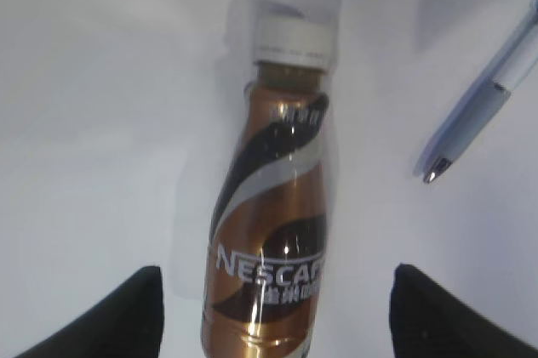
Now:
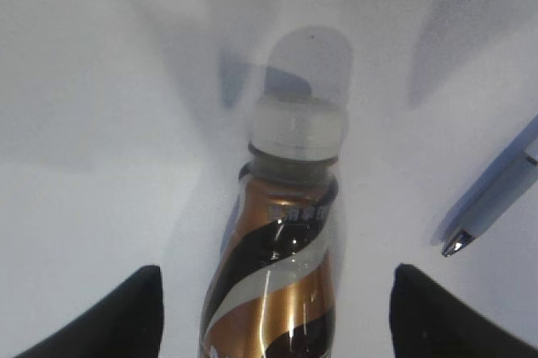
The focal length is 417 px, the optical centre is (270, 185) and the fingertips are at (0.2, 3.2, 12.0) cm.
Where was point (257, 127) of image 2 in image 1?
[260, 38]
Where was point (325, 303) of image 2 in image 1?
[318, 206]
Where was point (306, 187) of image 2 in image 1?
[300, 92]
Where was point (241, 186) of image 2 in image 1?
[246, 99]
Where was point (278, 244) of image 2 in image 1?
[278, 142]
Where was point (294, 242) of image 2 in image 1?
[292, 142]
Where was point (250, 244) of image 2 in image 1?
[254, 145]
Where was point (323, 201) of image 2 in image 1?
[315, 105]
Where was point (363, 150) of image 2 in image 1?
[351, 81]
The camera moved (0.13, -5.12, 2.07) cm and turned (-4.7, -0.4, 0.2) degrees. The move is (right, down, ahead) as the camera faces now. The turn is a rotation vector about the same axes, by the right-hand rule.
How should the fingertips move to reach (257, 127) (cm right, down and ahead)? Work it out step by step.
Match in image 1: (260, 38)
Lens distortion: small
Corrected for the turn = (260, 38) rotated by (4.7, 0.4, -0.2) degrees = (262, -2)
Shift in y = -2 - 127 = -129 px
Pixels from centre = -2 - 185 = -187 px
Depth = (focal length × move down - pixels from centre × move ahead) / shift = (417 × (-5.12) - (-187) × 2.07) / (-129) = (-2135.04 - (-387.09)) / (-129) = -1747.95 / (-129) = 13.6 cm
Right of the camera = (x - centre x) × depth / focal length = (257 - 270) × 13.6 / 417 = -0.4 cm
Down from the camera = (y - centre y) × depth / focal length = (127 - 185) × 13.6 / 417 = -1.9 cm
From the fingertips = (right, down, depth) - fingertips = (-0.4, -1.9, 13.6) - (0.2, 3.2, 12.0) = (-0.6, -5.1, 1.6) cm
Between the fingers? no
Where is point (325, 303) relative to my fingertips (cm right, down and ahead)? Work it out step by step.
Match in image 1: (318, 206)
Lens distortion: small
Corrected for the turn = (318, 206) rotated by (4.7, 0.4, -0.2) degrees = (321, 172)
Shift in y = 172 - 303 = -131 px
Pixels from centre = 172 - 185 = -13 px
Depth = (focal length × move down - pixels from centre × move ahead) / shift = (417 × (-5.12) - (-13) × 2.07) / (-131) = (-2135.04 - (-26.91)) / (-131) = -2108.13 / (-131) = 16.1 cm
Right of the camera = (x - centre x) × depth / focal length = (325 - 270) × 16.1 / 417 = 2.1 cm
Down from the camera = (y - centre y) × depth / focal length = (303 - 185) × 16.1 / 417 = 4.6 cm
From the fingertips = (right, down, depth) - fingertips = (2.1, 4.6, 16.1) - (0.2, 3.2, 12.0) = (1.9, 1.4, 4.1) cm
Between the fingers? no
